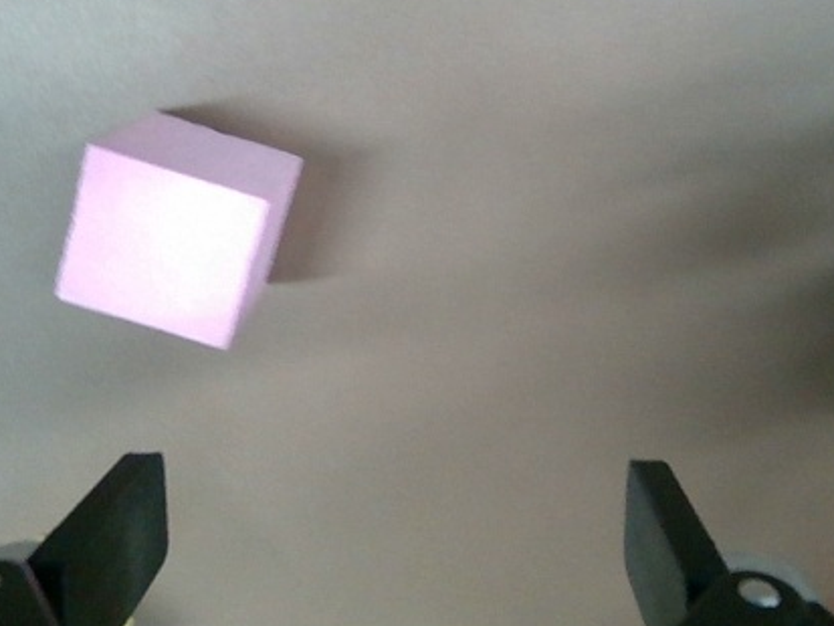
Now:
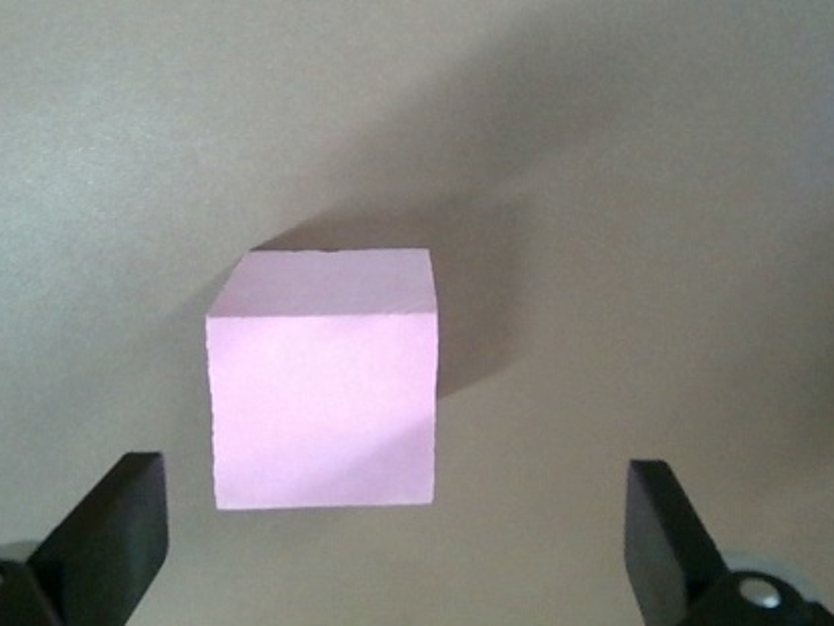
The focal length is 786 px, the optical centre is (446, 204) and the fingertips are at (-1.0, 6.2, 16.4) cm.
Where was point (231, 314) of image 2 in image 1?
[109, 148]
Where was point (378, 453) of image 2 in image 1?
[194, 296]
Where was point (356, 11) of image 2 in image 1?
out of view
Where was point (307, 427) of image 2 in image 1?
[144, 256]
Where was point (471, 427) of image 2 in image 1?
[294, 313]
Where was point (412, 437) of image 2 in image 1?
[224, 292]
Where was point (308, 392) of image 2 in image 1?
[152, 229]
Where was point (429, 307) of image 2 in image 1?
[266, 196]
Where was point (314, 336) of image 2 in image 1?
[170, 187]
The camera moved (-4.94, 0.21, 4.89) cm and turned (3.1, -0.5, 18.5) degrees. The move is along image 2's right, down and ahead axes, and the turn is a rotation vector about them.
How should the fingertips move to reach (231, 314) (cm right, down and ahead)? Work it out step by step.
In image 1: (109, 148)
Lens distortion: small
Corrected for the turn = (109, 148) rotated by (-3.1, 0.5, -18.5) degrees = (123, 298)
Disparity in x = 123 - 231 = -108 px
Pixels from centre = 123 - 446 = -323 px
Depth = (focal length * move right - pixels from centre * move ahead) / disparity = (786 * (-4.94) - (-323) * 4.89) / (-108) = (-3882.84 - (-1579.47)) / (-108) = -2303.37 / (-108) = 21.3 cm
Right of the camera = (x - centre x) * depth / focal length = (231 - 446) * 21.3 / 786 = -5.8 cm
Down from the camera = (y - centre y) * depth / focal length = (314 - 204) * 21.3 / 786 = 3.0 cm
Offset = (right, down, depth) - fingertips = (-5.8, 3.0, 21.3) - (-1.0, 6.2, 16.4) = (-4.8, -3.2, 4.9) cm
If I closed now, would that point be between the fingertips? no
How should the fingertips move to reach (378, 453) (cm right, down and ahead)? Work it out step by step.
In image 1: (194, 296)
Lens distortion: small
Corrected for the turn = (194, 296) rotated by (-3.1, 0.5, -18.5) degrees = (248, 413)
Disparity in x = 248 - 378 = -130 px
Pixels from centre = 248 - 446 = -198 px
Depth = (focal length * move right - pixels from centre * move ahead) / disparity = (786 * (-4.94) - (-198) * 4.89) / (-130) = (-3882.84 - (-968.22)) / (-130) = -2914.62 / (-130) = 22.4 cm
Right of the camera = (x - centre x) * depth / focal length = (378 - 446) * 22.4 / 786 = -1.9 cm
Down from the camera = (y - centre y) * depth / focal length = (453 - 204) * 22.4 / 786 = 7.1 cm
Offset = (right, down, depth) - fingertips = (-1.9, 7.1, 22.4) - (-1.0, 6.2, 16.4) = (-0.9, 0.9, 6.0) cm
If I closed now, would that point be between the fingertips? no
